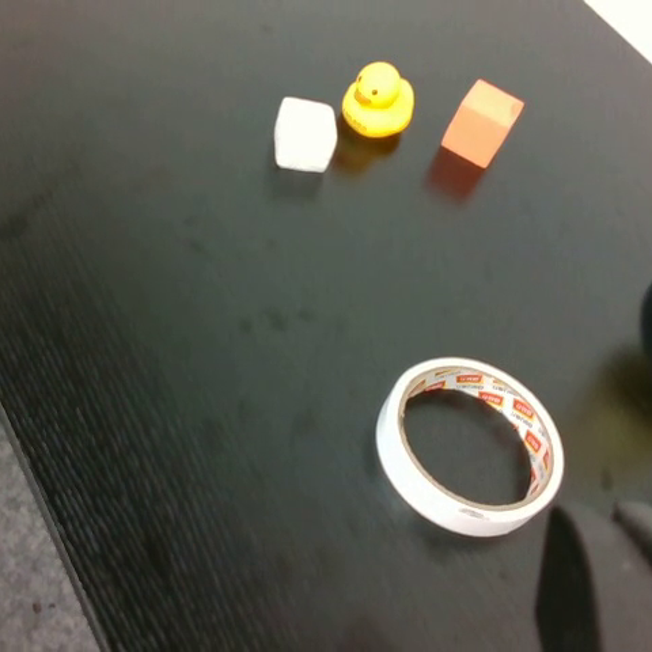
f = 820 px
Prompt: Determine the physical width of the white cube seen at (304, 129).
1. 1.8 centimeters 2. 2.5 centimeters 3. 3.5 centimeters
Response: 3

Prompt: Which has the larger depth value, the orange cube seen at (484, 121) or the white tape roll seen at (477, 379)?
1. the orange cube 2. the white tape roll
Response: 1

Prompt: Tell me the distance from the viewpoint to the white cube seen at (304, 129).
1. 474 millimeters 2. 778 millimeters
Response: 1

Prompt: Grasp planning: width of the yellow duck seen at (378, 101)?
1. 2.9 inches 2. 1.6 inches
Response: 2

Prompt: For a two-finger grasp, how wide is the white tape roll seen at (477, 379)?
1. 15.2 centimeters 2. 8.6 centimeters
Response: 2

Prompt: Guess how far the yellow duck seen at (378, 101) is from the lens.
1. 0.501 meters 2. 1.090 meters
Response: 1

